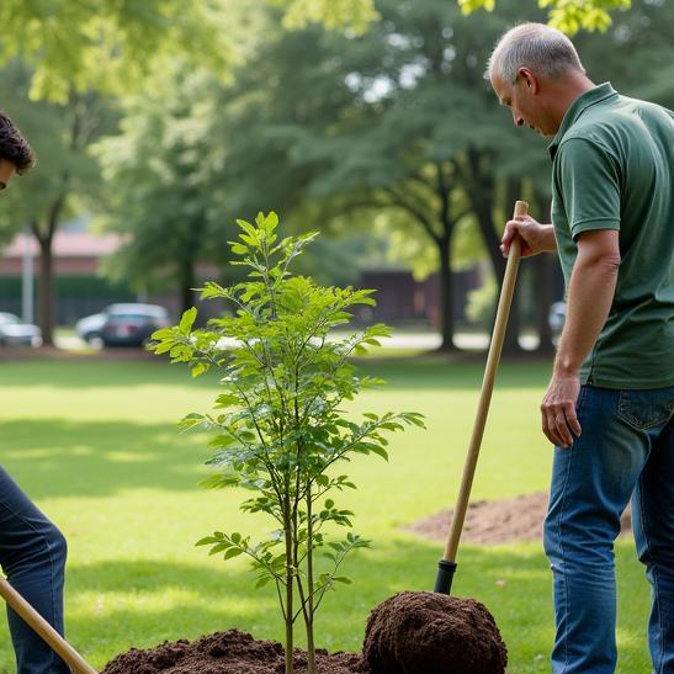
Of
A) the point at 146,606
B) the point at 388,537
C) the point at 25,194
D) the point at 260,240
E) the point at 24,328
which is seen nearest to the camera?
the point at 260,240

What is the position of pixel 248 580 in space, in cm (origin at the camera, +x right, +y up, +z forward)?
(-54, -147, 812)

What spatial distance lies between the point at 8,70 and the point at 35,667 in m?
38.5

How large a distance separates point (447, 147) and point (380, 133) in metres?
2.02

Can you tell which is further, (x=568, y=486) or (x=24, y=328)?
(x=24, y=328)

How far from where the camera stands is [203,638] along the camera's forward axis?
5142 millimetres

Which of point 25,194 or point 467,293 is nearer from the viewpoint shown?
point 25,194

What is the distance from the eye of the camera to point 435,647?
4689 millimetres

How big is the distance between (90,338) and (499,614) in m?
44.7

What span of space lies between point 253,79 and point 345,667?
3018cm

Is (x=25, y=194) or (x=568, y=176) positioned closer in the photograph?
(x=568, y=176)

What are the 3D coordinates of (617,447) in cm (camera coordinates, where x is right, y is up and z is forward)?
(91, -36, 446)

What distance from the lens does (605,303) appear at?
4297 mm

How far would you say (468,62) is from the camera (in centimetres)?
3325

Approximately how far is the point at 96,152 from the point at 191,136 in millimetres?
4936

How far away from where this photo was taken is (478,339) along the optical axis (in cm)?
5281

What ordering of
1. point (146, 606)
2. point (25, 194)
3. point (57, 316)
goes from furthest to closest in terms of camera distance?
point (57, 316) → point (25, 194) → point (146, 606)

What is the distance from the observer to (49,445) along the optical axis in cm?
1619

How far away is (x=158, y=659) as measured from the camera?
4938mm

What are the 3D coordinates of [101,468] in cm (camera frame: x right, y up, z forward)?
(-245, -137, 1389)

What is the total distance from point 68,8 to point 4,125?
683 inches

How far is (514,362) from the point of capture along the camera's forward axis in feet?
114

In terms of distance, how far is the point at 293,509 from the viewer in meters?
4.34
